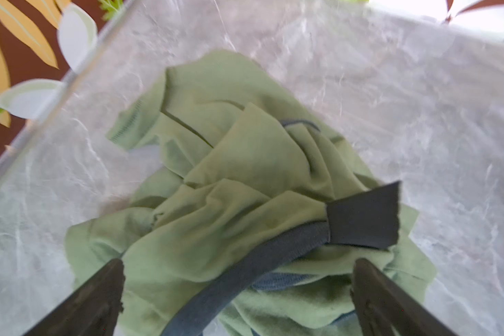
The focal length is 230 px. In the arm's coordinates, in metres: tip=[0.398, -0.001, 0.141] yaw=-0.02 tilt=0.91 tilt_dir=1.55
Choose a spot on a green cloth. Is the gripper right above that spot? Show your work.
Green cloth: at (249, 178)
Where the gripper would land: (235, 272)
Gap right in the image ~ 0.011 m
Gap up in the image ~ 0.058 m
Image right, in the arm's axes = (cos(yaw), sin(yaw)) = (cos(-0.02), sin(-0.02)) = (1.000, -0.020)
Image up, in the arm's axes = (-sin(yaw), cos(yaw)) = (0.020, 1.000)
Move = gap right * image right + gap up * image up = 0.011 * (1.000, -0.020) + 0.058 * (0.020, 1.000) = (0.012, 0.058) m
New position = tip + move = (0.398, -0.001) + (0.012, 0.058) = (0.410, 0.057) m
Distance to move = sqrt(0.012**2 + 0.058**2) = 0.059 m
Lined up (within 0.02 m)? 0.059 >= 0.02, so no
